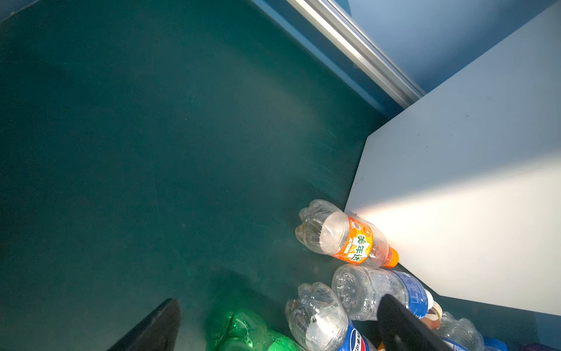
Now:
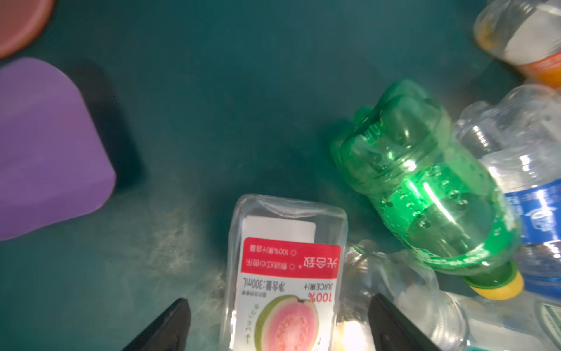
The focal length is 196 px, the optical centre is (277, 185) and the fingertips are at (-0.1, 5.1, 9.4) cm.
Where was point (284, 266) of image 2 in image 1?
out of view
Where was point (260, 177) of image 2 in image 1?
out of view
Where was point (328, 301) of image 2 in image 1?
out of view
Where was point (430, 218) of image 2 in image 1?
out of view
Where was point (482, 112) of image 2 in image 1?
[302, 297]
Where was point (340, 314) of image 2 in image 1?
out of view
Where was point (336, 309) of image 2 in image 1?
out of view
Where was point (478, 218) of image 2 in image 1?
out of view
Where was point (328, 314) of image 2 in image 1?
out of view
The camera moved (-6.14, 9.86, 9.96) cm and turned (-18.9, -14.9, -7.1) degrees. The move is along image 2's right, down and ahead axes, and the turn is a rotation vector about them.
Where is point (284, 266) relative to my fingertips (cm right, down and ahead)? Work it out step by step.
In image 1: out of view, so can't triangulate
Estimated depth ≈ 10.1 cm
Right of the camera ≈ 0.4 cm
Down from the camera ≈ 3.9 cm
From the fingertips = (right, down, depth) - fingertips = (0.4, 3.9, 10.1) - (-0.1, 5.1, 9.4) = (0.5, -1.2, 0.7) cm
Would closing now pinch that exact spot? maybe
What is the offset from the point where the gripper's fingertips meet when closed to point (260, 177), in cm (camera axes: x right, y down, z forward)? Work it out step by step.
In image 1: out of view, so can't triangulate
Estimated depth ≈ 13.8 cm
Right of the camera = (x - centre x) * depth / focal length = (260 - 277) * 13.8 / 196 = -1.2 cm
Down from the camera = (y - centre y) * depth / focal length = (177 - 185) * 13.8 / 196 = -0.6 cm
From the fingertips = (right, down, depth) - fingertips = (-1.2, -0.6, 13.8) - (-0.1, 5.1, 9.4) = (-1.1, -5.7, 4.4) cm
Would closing now pinch that exact spot? no
